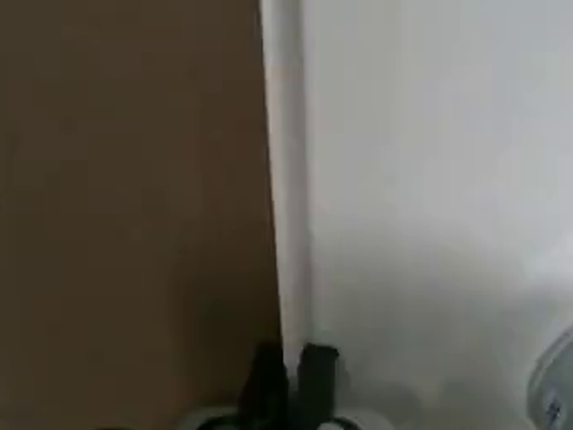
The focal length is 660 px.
Estimate how far from the lens point [304, 172] is. Round it. Answer: Roughly 13 centimetres
Estimate how far from the lens point [358, 381] is. Round it. Answer: Roughly 16 centimetres
Estimate how far from the lens the tray @ [514, 9] is. Round it. Answer: Roughly 11 centimetres
Estimate how far from the lens point [31, 225] is. Round it. Answer: Roughly 14 centimetres
Estimate how far from the lens point [393, 385] is. Round it. Answer: Roughly 16 centimetres
Estimate how far from the lens point [157, 322] is. Round it. Answer: Roughly 15 centimetres
Is point [231, 398] more distant from the camera than 7.1 centimetres? Answer: Yep
